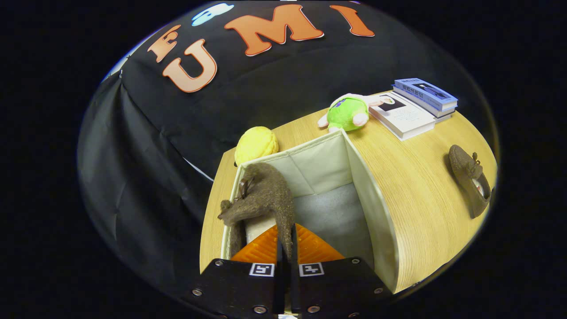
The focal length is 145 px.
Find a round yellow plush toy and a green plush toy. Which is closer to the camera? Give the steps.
Round yellow plush toy: at (256, 144), depth ≈ 43.7 cm
Green plush toy: at (349, 113), depth ≈ 33.3 cm
Depths: 33.3 < 43.7
Answer: green plush toy
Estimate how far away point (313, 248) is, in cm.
9.1
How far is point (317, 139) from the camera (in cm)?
20.7
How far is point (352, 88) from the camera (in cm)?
56.4
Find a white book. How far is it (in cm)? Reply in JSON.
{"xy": [403, 114], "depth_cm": 32.1}
